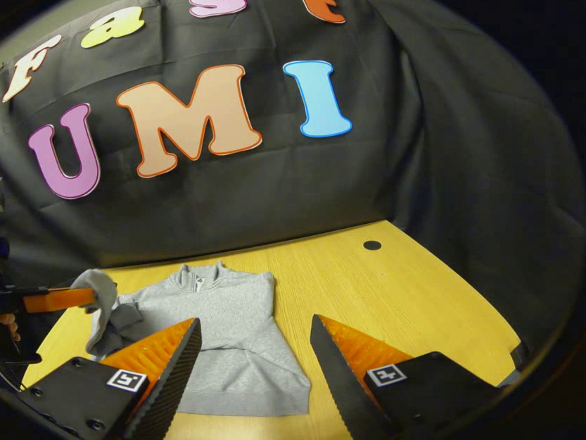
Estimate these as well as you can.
<question>Distance from the garment seen at <224, 341> to the table seen at <407, 298>?</question>
<answer>38.1 centimeters</answer>
<question>Distance from the spot at <142, 117> to the spot at <161, 347>?</question>
<answer>60.2 centimeters</answer>
<question>Distance from the spot at <100, 219> to the spot at <252, 241>?</question>
<answer>49.0 centimeters</answer>
<question>Distance from the spot at <227, 381> to the spot at <186, 265>?</question>
<answer>45.0 centimeters</answer>
<question>Find the depth of the table seen at <407, 298>.</question>
<answer>41.4 centimeters</answer>
<question>Which is farther away in this picture, the spot at <252, 241> or the garment seen at <224, 341>?</question>
<answer>the spot at <252, 241></answer>
